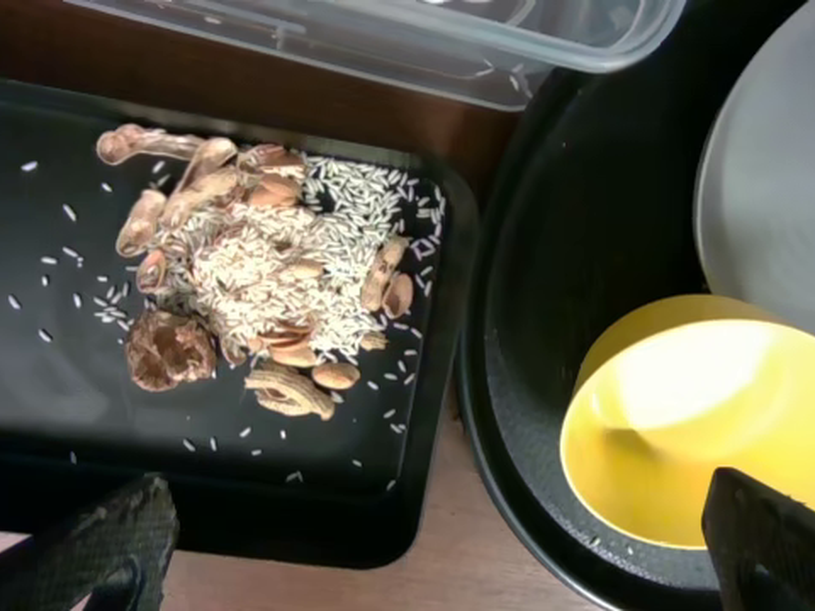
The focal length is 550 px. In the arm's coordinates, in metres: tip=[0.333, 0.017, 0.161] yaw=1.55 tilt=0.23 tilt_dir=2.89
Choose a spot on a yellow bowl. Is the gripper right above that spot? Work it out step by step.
Yellow bowl: at (712, 389)
Where the gripper would land: (423, 295)
Gap right in the picture ≈ 0.142 m
Gap up in the picture ≈ -0.046 m
Picture right, in the arm's axes = (cos(yaw), sin(yaw)) = (cos(1.55), sin(1.55)) = (0.021, 1.000)
Picture up, in the arm's axes = (-sin(yaw), cos(yaw)) = (-1.000, 0.021)
Move = gap right × picture right + gap up × picture up = 0.142 × (0.021, 1.000) + (-0.046) × (-1.000, 0.021) = (0.049, 0.141) m
Goal = tip + move = (0.333, 0.017) + (0.049, 0.141) = (0.382, 0.158) m
Length of the move = √(0.049² + 0.141²) = 0.149 m
Lined up (within 0.02 m)? 0.149 ≥ 0.02, so no
